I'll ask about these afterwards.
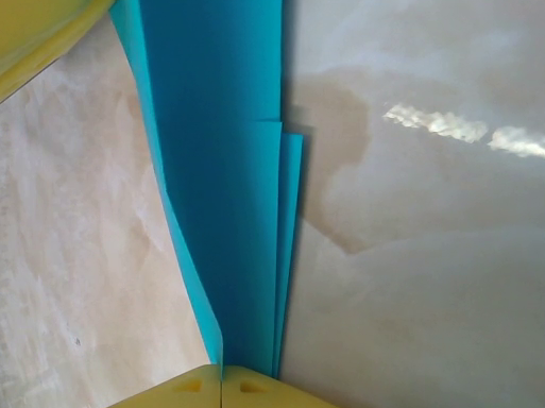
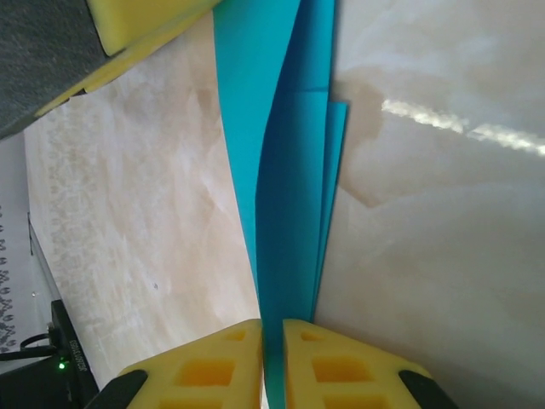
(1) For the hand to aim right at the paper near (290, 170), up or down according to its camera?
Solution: up
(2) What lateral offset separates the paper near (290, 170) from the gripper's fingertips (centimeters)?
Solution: right by 0.4 centimetres
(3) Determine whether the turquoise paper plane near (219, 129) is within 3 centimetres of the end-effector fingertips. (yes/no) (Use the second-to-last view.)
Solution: no
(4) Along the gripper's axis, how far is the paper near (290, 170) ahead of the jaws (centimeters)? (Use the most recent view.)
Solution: roughly 1.2 centimetres
